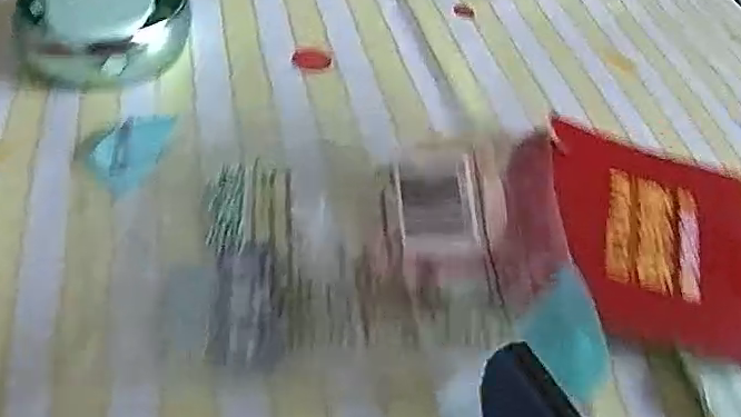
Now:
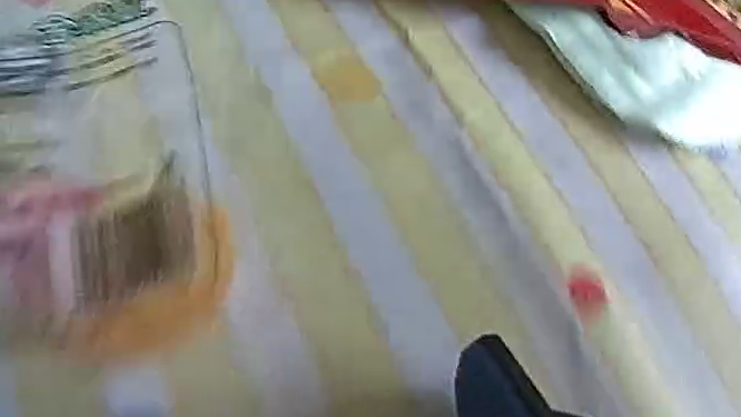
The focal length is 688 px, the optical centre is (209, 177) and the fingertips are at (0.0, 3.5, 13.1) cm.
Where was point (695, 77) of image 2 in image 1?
out of view
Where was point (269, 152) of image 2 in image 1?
out of view
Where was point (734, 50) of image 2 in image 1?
out of view
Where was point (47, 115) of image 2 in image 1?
[227, 399]
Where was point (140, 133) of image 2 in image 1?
out of view
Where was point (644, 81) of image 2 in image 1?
out of view
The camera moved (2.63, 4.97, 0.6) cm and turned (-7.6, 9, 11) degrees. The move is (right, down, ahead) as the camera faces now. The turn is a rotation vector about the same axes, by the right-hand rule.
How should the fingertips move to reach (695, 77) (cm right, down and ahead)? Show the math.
In image 1: out of view, so can't triangulate
Estimated depth ≈ 15.3 cm
Right of the camera ≈ 13.4 cm
Down from the camera ≈ -2.7 cm
Offset = (right, down, depth) − fingertips = (13.4, -2.7, 15.3) − (0.0, 3.5, 13.1) = (13.4, -6.2, 2.2) cm
If I closed now, would that point be between the fingertips? no
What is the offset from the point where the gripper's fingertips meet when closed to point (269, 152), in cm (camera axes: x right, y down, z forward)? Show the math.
In image 1: out of view, so can't triangulate
Estimated depth ≈ 15.0 cm
Right of the camera = (x − centre x) × depth ÷ focal length = (269 − 209) × 15.0 ÷ 688 = 1.3 cm
Down from the camera = (y − centre y) × depth ÷ focal length = (152 − 177) × 15.0 ÷ 688 = -0.5 cm
Offset = (right, down, depth) − fingertips = (1.3, -0.5, 15.0) − (0.0, 3.5, 13.1) = (1.3, -4.0, 1.9) cm
If I closed now, would that point be between the fingertips? no
